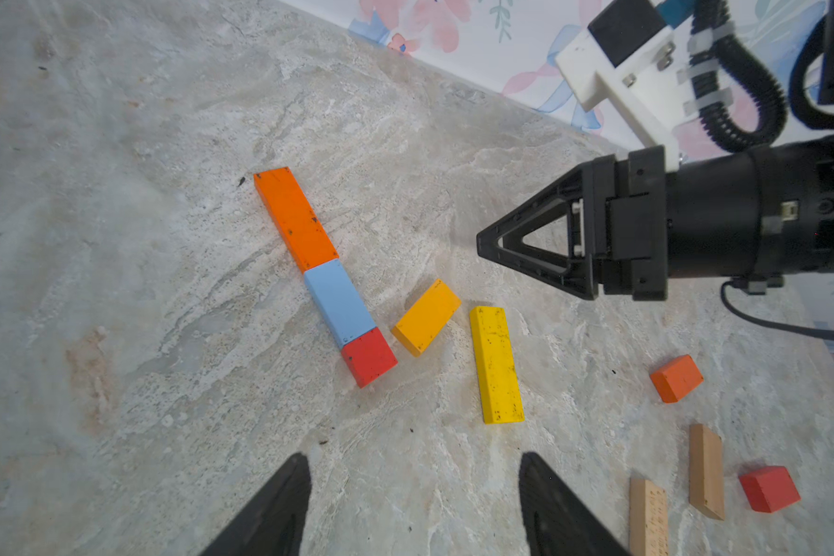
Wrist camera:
**Question:** What forward advance puts the fingertips level with the long yellow block at <500, 393>?
**Answer:** 4.9 inches.

**Question:** How far is the fingertip position from the red cube at <769, 487>?
**Answer:** 17.4 inches.

**Question:** What is the fingertip distance to the orange block at <308, 244>?
**Answer:** 7.4 inches.

**Question:** Left of the end effector or right of it, where's the long yellow block at <500, 393>?
**Answer:** Right.

